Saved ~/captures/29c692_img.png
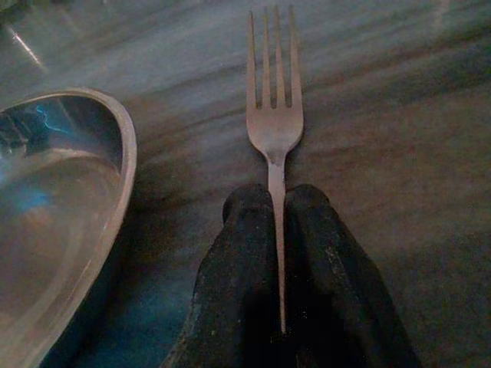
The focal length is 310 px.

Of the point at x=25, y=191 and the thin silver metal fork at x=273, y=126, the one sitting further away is the point at x=25, y=191.
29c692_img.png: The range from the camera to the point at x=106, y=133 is 0.133 metres.
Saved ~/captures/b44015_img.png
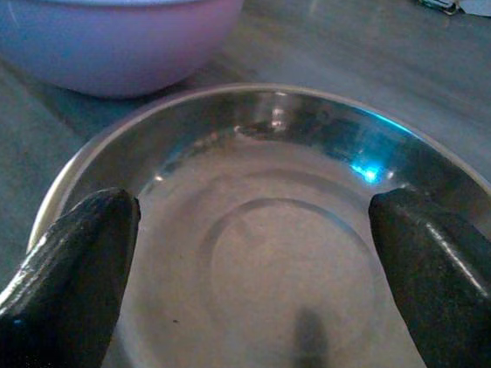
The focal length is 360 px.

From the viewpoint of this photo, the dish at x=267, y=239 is 0.135 metres away.
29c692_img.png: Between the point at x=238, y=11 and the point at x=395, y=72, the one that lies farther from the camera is the point at x=238, y=11.
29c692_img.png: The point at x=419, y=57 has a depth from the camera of 0.123 metres.
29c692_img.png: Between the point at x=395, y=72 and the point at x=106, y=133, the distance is 0.122 metres.
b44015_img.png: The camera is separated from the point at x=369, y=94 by 0.229 metres.
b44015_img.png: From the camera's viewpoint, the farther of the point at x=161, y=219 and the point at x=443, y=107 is the point at x=443, y=107.
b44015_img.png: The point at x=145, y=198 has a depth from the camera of 0.137 metres.
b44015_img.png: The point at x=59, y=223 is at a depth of 0.072 metres.
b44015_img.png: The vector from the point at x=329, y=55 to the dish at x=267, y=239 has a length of 0.179 metres.
